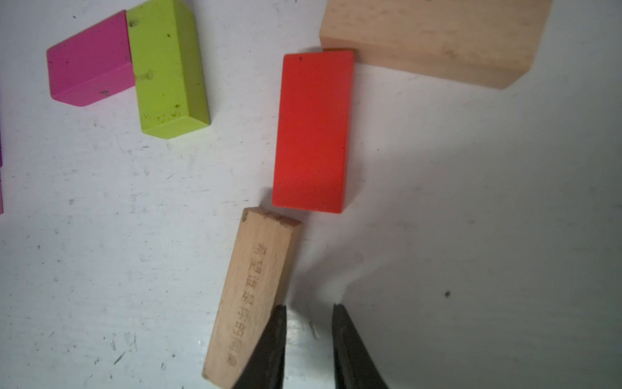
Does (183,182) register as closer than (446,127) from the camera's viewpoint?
No

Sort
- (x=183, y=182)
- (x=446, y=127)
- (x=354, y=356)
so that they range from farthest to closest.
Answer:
(x=183, y=182)
(x=446, y=127)
(x=354, y=356)

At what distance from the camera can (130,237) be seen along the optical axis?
126 millimetres

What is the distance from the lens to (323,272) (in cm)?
10.1

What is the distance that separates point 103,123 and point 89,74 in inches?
1.03

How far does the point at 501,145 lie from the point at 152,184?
0.557 ft

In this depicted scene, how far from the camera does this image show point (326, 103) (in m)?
0.088

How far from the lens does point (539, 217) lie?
8.4 centimetres

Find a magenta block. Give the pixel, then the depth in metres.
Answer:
(89, 60), 0.118 metres

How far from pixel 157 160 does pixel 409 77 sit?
13.6cm

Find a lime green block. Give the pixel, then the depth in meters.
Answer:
(164, 67), 0.106 meters

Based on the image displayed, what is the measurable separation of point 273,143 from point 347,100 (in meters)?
0.041

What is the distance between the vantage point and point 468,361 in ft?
0.292

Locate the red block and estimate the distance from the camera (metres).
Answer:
[312,131], 0.089 metres

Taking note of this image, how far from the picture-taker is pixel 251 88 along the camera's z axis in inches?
4.32

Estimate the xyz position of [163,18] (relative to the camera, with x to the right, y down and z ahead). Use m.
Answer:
(-0.073, -0.081, 0.107)

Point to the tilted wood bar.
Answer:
[252,293]

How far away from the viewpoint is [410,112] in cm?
9.3

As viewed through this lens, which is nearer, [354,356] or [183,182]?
[354,356]

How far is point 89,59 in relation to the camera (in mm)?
118

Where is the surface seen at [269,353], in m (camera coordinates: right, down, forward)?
(-0.013, 0.046, 0.068)
